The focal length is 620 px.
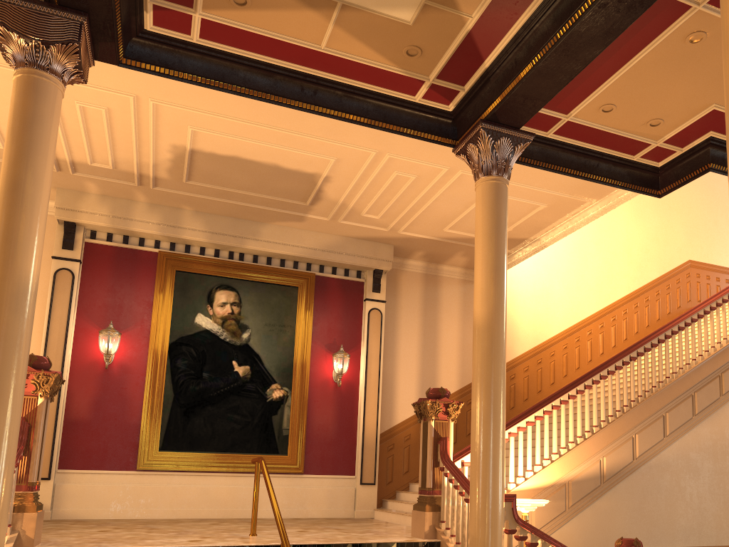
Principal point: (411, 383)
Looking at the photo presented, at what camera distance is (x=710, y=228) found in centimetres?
1510

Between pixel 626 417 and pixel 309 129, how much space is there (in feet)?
18.4

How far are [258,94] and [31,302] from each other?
2.94 meters

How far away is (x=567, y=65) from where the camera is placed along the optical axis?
554 cm

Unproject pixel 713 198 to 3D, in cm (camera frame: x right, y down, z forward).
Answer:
(735, -457, 1527)

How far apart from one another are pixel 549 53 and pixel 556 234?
16.3 ft

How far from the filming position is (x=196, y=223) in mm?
9763

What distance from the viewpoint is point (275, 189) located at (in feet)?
29.5

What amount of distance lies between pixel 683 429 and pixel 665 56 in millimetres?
5118

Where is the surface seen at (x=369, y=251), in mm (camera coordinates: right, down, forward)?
(-793, -2313, 10845)

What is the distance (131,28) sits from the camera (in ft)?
18.1

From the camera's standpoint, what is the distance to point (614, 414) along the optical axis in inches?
336

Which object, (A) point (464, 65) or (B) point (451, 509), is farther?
(B) point (451, 509)

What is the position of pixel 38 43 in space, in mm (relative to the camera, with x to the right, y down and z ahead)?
(-3017, -2699, 4915)

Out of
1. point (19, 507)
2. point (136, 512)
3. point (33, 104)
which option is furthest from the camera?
point (136, 512)

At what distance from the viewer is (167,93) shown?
6764 mm

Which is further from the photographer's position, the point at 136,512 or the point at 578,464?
the point at 136,512

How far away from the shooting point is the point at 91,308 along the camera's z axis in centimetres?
939

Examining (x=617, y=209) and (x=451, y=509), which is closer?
(x=451, y=509)

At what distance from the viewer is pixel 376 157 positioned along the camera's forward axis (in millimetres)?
8036

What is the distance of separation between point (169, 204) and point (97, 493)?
448cm

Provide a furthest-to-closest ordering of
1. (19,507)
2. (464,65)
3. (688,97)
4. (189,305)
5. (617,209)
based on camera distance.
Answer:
(617,209) → (189,305) → (688,97) → (464,65) → (19,507)

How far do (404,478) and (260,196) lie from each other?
17.6ft
